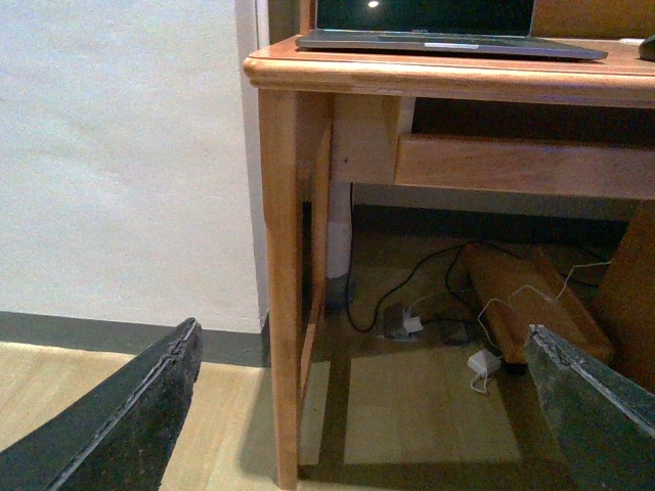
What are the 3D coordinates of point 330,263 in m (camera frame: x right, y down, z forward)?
(0.009, 0.032, 1.092)

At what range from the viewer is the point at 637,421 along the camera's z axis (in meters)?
0.070

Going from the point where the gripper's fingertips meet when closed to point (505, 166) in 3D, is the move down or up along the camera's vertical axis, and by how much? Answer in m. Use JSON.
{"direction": "up", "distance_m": 0.098}

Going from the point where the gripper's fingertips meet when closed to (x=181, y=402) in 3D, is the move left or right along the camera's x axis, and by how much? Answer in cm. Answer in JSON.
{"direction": "left", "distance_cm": 4.1}

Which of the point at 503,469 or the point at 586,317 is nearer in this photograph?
the point at 503,469

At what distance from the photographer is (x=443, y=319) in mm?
1154

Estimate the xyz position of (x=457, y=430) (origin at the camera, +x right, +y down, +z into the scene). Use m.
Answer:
(0.279, 0.380, 0.862)

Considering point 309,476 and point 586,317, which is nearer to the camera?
point 309,476

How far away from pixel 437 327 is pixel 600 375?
1100 millimetres

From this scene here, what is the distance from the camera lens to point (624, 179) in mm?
360

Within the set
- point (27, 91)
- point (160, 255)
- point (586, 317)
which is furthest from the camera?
point (586, 317)

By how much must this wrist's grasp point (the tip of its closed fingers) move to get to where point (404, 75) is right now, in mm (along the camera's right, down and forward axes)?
(56, -169, 239)

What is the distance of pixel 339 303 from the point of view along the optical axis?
1159mm

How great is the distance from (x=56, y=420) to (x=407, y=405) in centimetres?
92.9

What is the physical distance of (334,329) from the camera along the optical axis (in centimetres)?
111.3

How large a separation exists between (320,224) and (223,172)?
0.323 m

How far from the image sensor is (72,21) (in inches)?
24.13

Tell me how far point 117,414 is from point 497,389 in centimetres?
103.6

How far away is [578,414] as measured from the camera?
0.083 metres

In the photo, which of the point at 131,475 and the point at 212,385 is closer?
the point at 131,475

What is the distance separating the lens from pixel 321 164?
0.899 metres

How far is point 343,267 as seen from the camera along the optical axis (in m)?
1.106

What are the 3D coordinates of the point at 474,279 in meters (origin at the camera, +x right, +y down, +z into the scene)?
(0.446, 0.086, 1.232)

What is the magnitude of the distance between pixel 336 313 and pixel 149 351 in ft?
3.617

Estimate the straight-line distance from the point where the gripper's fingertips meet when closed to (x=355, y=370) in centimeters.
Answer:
93.1

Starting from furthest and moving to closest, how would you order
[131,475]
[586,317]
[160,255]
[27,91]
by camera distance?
[586,317] → [160,255] → [27,91] → [131,475]

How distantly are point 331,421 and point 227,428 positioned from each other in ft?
0.714
